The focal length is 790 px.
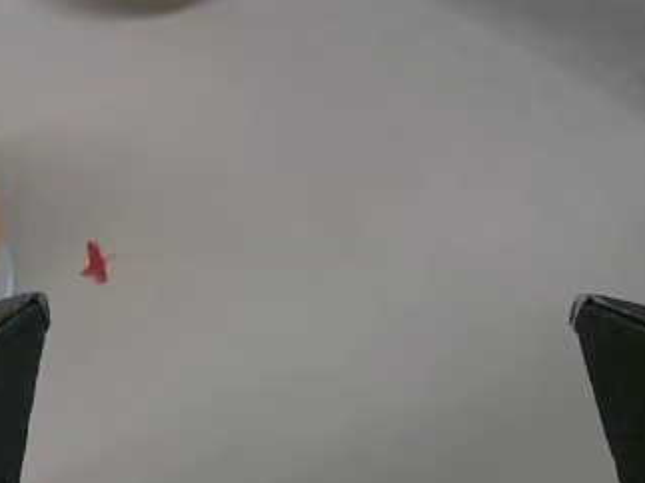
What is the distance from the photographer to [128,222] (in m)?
0.24

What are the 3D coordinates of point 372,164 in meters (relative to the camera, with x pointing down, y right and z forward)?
(-0.028, 0.018, 0.292)

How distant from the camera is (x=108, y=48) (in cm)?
30.0

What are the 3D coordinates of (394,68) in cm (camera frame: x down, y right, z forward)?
(-7.2, 2.9, 33.7)

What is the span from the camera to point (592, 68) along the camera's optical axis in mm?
376

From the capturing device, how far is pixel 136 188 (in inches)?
10.04

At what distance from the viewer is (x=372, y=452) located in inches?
8.20

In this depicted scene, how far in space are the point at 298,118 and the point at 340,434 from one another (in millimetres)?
133

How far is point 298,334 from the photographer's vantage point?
23.1 cm

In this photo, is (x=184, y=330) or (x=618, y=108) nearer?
(x=184, y=330)

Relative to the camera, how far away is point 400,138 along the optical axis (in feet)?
1.00

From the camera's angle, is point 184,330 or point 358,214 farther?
point 358,214

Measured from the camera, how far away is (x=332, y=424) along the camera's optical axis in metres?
0.21

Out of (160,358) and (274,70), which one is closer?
(160,358)

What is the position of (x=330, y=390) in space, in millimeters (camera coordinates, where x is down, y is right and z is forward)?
(41, 2, 219)

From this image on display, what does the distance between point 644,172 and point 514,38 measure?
9.2 cm

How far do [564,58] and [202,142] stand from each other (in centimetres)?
18.7

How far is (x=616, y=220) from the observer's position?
0.994 feet

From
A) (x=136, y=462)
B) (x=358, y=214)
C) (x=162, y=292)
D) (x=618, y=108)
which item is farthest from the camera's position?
(x=618, y=108)

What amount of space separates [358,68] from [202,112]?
0.08 m

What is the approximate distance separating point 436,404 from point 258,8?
0.20m

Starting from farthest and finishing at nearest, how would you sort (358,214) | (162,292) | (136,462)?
(358,214) → (162,292) → (136,462)

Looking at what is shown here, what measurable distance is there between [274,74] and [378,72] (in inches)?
1.81
